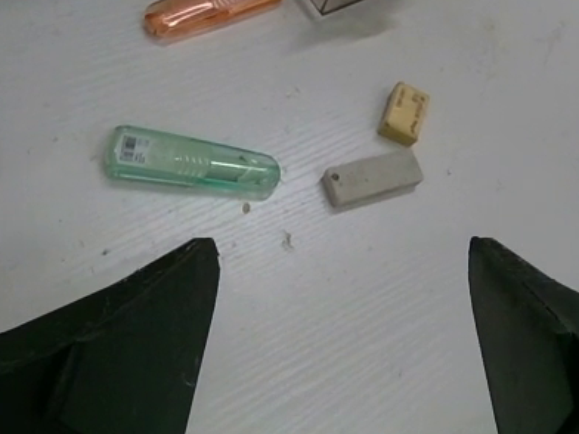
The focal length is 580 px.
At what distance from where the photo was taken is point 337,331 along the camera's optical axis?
0.295 metres

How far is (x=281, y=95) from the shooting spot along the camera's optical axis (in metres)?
0.331

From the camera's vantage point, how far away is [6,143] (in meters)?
0.290

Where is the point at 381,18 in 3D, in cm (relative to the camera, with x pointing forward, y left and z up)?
(36.5, -6.0, 12.9)

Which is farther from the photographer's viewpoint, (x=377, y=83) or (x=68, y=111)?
(x=377, y=83)

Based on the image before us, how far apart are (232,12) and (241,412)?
0.215 metres

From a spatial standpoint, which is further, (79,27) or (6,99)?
(79,27)

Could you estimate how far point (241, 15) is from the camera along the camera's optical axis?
1.119ft

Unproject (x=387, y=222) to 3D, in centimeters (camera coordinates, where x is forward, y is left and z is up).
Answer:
(31.9, -5.5, -0.3)

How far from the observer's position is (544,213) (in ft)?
1.130

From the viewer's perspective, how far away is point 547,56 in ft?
1.271

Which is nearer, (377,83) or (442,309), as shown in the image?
(442,309)

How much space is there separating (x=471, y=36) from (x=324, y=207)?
0.170 meters

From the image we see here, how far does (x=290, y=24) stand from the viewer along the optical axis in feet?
1.140

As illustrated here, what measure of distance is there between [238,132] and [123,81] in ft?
0.213

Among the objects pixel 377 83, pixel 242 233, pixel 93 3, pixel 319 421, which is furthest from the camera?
pixel 377 83

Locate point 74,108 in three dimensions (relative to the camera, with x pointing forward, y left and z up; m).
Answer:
(0.302, 0.107, 0.055)

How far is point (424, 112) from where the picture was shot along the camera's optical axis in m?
0.334

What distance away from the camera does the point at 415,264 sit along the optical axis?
1.033ft

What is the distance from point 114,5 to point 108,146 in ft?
0.300

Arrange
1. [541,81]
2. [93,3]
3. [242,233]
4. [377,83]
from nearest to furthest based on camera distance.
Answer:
[242,233], [93,3], [377,83], [541,81]

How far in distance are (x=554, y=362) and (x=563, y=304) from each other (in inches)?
0.62

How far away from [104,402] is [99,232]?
0.205 metres
